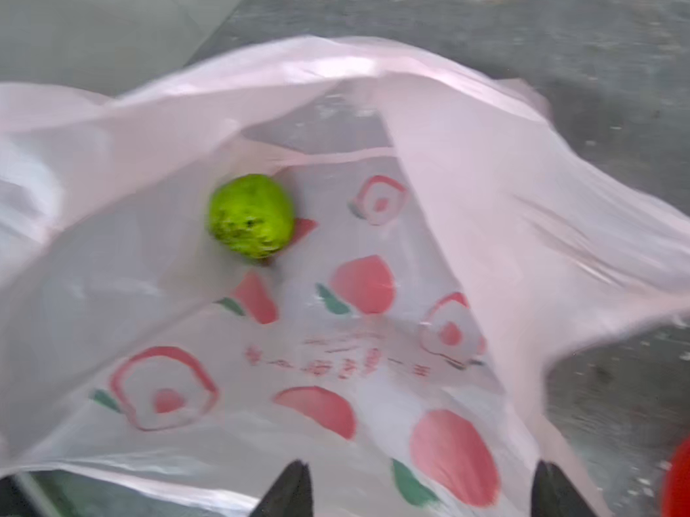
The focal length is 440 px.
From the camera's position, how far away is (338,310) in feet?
1.244

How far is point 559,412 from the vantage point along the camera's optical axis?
305 mm

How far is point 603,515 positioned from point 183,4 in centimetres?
71.1

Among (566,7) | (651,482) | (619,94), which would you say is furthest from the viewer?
(566,7)

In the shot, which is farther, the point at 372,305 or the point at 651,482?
the point at 372,305

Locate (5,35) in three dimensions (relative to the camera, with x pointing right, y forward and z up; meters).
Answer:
(-0.346, 0.519, 0.222)

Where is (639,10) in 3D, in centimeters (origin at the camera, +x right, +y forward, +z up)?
(29.7, 38.6, 23.7)

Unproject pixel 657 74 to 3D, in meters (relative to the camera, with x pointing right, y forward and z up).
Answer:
(0.293, 0.359, 0.162)

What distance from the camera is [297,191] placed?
43.9 cm

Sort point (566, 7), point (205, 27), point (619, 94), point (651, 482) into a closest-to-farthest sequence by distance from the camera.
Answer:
point (651, 482)
point (619, 94)
point (566, 7)
point (205, 27)

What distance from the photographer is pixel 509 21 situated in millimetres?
435

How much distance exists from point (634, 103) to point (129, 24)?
23.50 inches

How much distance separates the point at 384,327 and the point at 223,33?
1.397ft

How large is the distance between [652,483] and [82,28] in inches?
27.69

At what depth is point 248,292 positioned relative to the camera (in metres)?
0.383

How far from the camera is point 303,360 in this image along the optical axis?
0.341 meters

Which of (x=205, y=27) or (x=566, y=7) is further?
(x=205, y=27)

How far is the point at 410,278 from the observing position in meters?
0.370

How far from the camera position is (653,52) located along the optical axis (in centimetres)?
36.7

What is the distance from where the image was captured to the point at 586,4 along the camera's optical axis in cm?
41.0

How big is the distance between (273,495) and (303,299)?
0.306 metres

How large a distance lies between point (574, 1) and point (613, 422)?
39.1cm

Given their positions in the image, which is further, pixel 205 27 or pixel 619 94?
pixel 205 27
